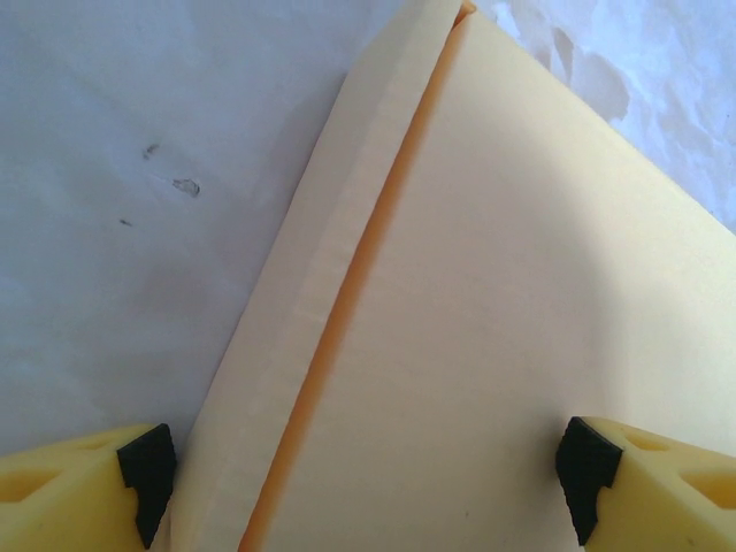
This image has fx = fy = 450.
Prompt: How much more must the gripper move forward for its fingers to be level with the sheet near (518,322) (centimetres)? Use a full sentence.
Response: Moving straight along its axis, the tool tip reaches the level of the sheet near (518,322) after 0.5 cm.

Prompt: In the end effector frame, what up/down move lines me up with the narrow raised side strip near (334,276) (centimetres)? Use a full sentence.
Response: The gripper's vertical error to the narrow raised side strip near (334,276), expressed in its own frame, is 4.1 cm up.

Prompt: how do i move the hand so it points straight at the sheet near (518,322), left/right and up/down
Answer in centimetres. Use a full sentence.
Response: To point right at the sheet near (518,322), I need to shift 2.9 cm right and 2.7 cm up.

